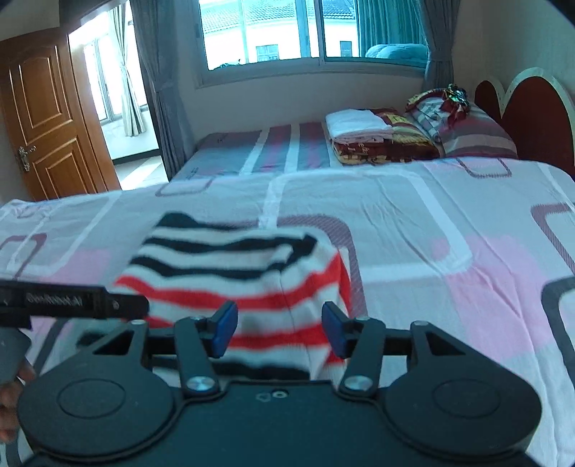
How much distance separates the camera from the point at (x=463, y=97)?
111.4 centimetres
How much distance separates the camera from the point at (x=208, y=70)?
155.7 centimetres
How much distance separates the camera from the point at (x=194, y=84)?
159.5 centimetres
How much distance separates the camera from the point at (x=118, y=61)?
251.1 centimetres
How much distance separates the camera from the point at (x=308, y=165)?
119.7 centimetres
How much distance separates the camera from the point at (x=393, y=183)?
40.4 centimetres
